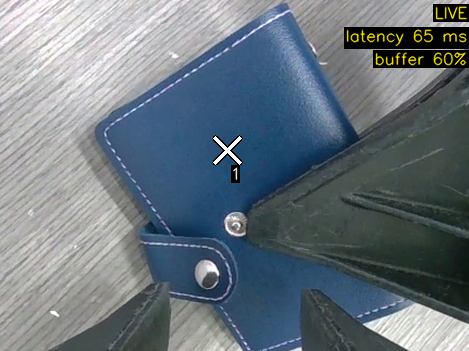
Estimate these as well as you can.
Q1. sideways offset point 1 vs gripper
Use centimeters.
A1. left by 0.1

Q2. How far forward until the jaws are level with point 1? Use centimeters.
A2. 3.7

